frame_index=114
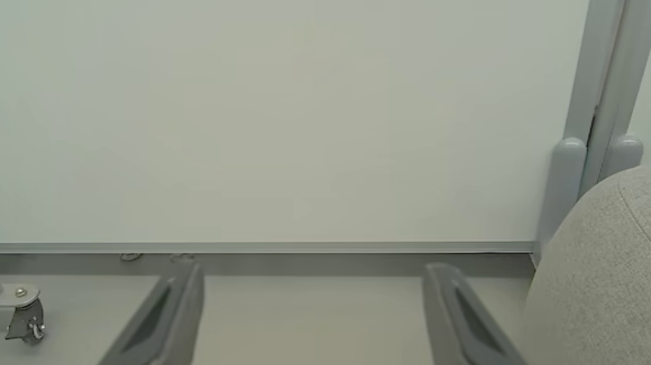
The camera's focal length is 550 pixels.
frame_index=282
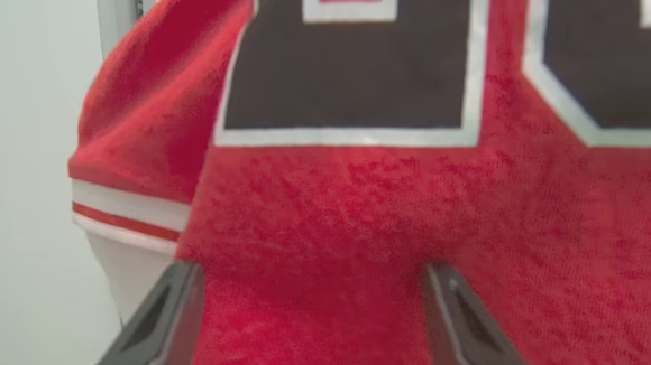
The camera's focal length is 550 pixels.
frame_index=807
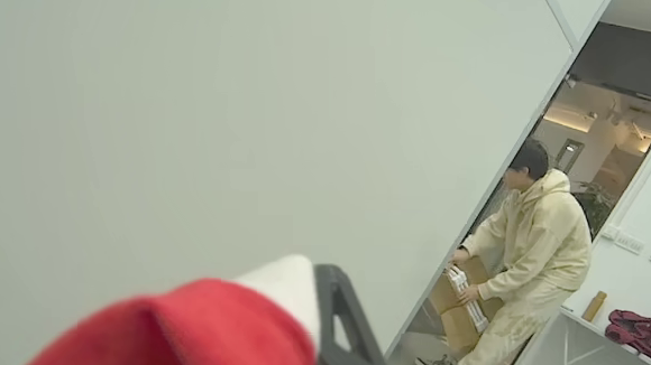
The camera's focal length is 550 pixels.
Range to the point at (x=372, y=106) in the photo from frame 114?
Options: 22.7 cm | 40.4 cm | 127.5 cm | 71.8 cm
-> 71.8 cm
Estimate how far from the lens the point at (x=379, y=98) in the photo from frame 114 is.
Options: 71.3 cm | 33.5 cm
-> 71.3 cm
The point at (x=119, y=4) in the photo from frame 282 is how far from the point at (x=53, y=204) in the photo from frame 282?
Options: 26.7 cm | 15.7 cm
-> 26.7 cm
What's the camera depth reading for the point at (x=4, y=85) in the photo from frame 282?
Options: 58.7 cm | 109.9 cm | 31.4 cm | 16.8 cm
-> 58.7 cm
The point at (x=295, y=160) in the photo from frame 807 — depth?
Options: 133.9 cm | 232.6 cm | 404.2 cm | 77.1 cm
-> 77.1 cm
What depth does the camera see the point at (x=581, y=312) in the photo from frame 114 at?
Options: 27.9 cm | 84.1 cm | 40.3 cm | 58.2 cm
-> 40.3 cm
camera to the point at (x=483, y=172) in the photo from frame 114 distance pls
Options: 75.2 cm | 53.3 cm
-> 75.2 cm
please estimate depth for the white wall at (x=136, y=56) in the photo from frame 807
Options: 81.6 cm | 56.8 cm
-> 56.8 cm
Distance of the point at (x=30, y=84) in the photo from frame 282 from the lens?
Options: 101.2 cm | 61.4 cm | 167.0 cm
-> 61.4 cm
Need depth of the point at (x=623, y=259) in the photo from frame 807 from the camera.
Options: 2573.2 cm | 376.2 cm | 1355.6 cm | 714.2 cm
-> 376.2 cm
